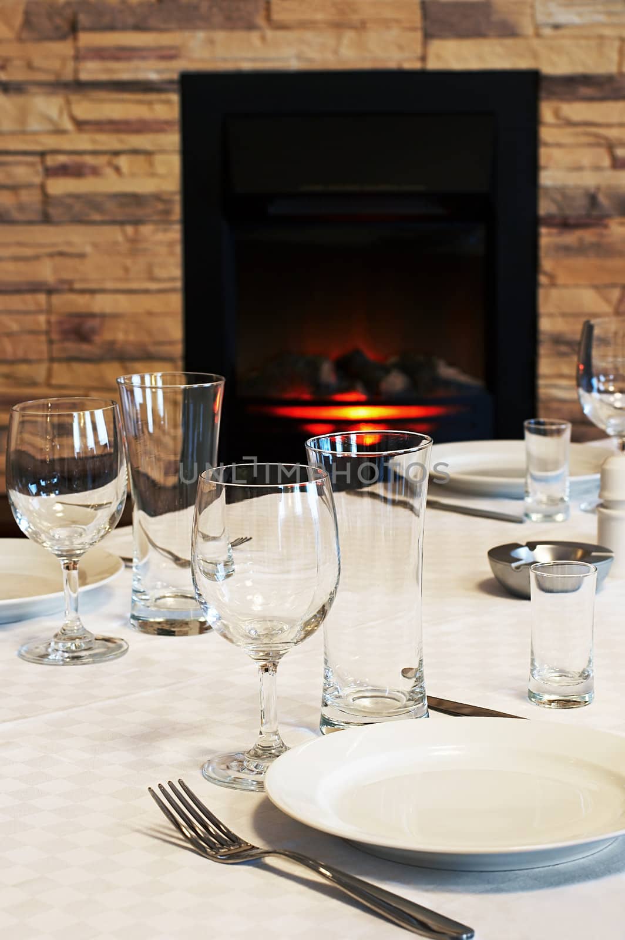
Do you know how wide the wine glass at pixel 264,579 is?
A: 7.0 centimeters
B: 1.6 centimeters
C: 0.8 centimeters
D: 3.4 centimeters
A
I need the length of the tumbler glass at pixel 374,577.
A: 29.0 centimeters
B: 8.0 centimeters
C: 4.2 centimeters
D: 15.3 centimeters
D
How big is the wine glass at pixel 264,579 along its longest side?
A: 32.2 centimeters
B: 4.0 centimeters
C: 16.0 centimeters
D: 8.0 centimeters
C
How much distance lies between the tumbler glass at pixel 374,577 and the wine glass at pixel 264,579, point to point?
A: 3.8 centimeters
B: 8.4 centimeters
B
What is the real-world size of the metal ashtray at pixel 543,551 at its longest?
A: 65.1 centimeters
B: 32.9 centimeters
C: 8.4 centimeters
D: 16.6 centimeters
C
